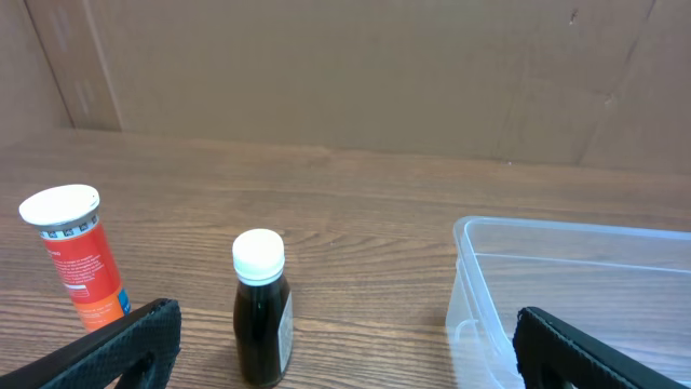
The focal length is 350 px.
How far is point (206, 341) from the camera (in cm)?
27.3
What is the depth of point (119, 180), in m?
0.477
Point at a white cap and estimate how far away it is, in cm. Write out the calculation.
Pixel: (257, 244)
Opposite edges: (233, 259), (283, 254)
Size in the image = √((283 - 233)² + (259 - 254)²) = 50 px
Real size ≈ 2.9 cm
Distance = focal length · real size / size in the image = 350 · 2.9 / 50 = 20.3 cm
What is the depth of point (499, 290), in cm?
29.7
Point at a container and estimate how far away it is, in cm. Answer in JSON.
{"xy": [603, 275], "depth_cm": 28.3}
